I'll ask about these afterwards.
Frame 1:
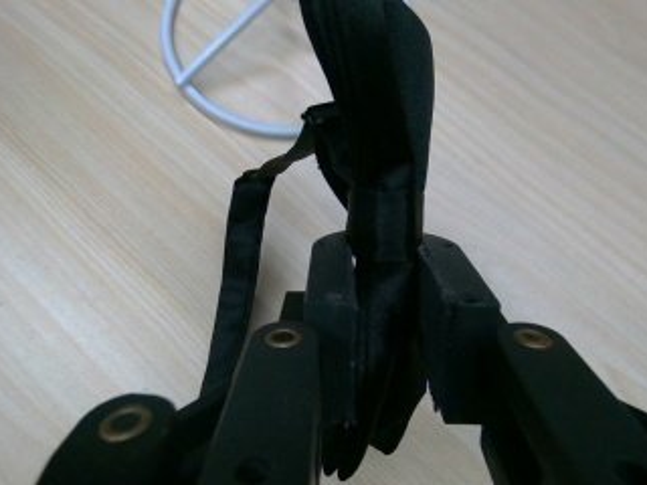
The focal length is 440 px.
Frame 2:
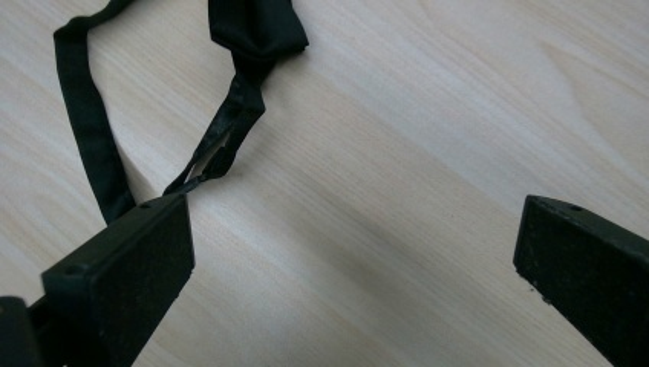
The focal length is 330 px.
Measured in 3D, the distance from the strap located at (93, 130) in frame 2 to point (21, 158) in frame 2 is 3.9 cm.
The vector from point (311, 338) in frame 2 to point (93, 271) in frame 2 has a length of 11.4 cm.
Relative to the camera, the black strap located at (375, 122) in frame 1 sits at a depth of 8.2 cm.
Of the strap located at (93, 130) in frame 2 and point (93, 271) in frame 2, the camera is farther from the strap located at (93, 130) in frame 2.
